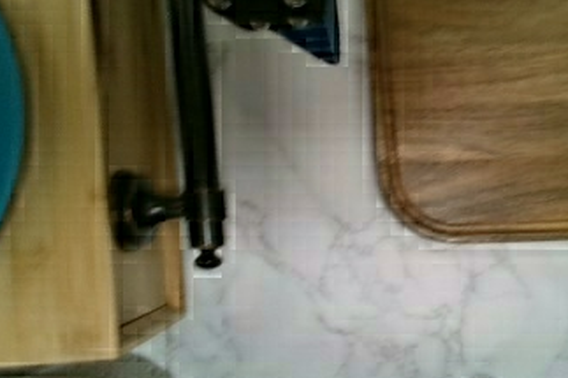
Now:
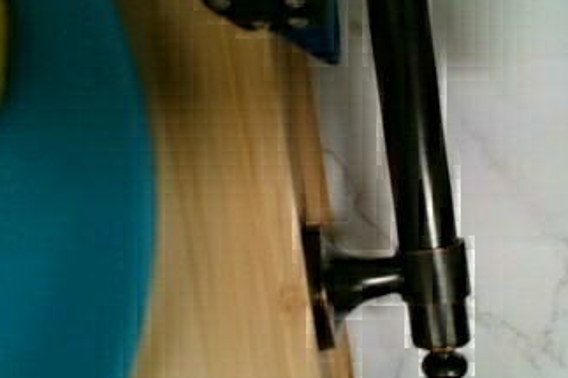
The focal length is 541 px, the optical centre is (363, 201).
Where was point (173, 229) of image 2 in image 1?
[43, 155]
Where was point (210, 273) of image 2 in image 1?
[59, 177]
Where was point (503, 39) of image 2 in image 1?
[301, 89]
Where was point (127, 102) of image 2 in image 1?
[22, 89]
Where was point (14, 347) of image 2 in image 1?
out of view
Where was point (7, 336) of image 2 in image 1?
out of view
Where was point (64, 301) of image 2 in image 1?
out of view
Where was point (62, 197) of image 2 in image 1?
out of view
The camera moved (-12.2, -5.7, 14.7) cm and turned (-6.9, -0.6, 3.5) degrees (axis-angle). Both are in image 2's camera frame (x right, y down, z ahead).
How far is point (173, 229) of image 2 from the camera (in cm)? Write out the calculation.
Match in image 1: (43, 155)
Lens distortion: small
Corrected for the turn = (43, 155) rotated by (6.9, 0.6, -3.5) degrees = (42, 109)
Shift in x = 42 - 173 = -131 px
Pixels from centre = 42 - 363 = -321 px
Depth = (focal length * move right - pixels from centre * move ahead) / shift = (541 * (-12.2) - (-321) * 14.7) / (-131) = (-6600.2 - (-4718.7)) / (-131) = -1881.5 / (-131) = 14.4 cm
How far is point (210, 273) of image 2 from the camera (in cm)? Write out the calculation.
Match in image 1: (59, 177)
Lens distortion: small
Corrected for the turn = (59, 177) rotated by (6.9, 0.6, -3.5) degrees = (60, 130)
Shift in x = 60 - 210 = -150 px
Pixels from centre = 60 - 363 = -303 px
Depth = (focal length * move right - pixels from centre * move ahead) / shift = (541 * (-12.2) - (-303) * 14.7) / (-150) = (-6600.2 - (-4454.1)) / (-150) = -2146.1 / (-150) = 14.3 cm
